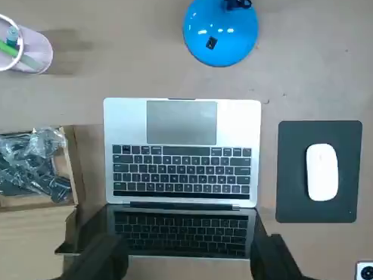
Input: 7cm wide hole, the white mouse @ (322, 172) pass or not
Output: Yes.
